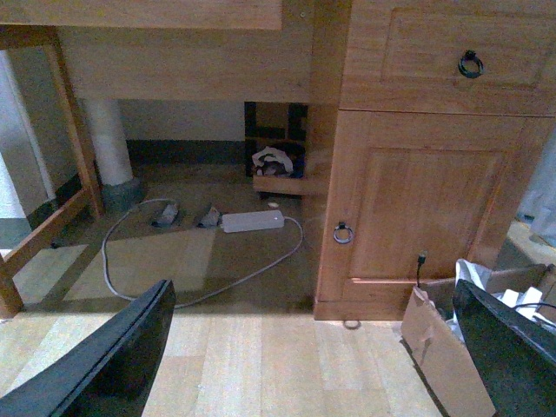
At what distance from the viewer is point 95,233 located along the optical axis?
3.712 ft

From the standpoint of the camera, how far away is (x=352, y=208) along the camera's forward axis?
70.9 centimetres

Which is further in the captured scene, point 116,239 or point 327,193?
point 116,239

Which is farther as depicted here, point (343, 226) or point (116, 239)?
point (116, 239)

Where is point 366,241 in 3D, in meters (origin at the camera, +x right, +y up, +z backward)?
(0.190, -0.064, -0.750)

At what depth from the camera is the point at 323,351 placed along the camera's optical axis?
78.0cm

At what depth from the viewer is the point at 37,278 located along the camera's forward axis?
95.6cm

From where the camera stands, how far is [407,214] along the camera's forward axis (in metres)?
0.716

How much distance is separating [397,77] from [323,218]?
1.029 feet

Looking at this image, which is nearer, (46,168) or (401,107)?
(401,107)

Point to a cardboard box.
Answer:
[439,352]

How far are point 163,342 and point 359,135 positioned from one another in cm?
58.8

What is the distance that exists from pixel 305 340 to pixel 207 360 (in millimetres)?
226

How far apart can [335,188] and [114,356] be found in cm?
63.7

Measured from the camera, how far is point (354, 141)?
633 mm

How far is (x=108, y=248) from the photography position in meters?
1.091

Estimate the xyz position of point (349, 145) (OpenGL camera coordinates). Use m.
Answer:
(0.131, 0.124, -0.638)

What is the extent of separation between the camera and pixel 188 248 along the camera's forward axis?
3.622ft
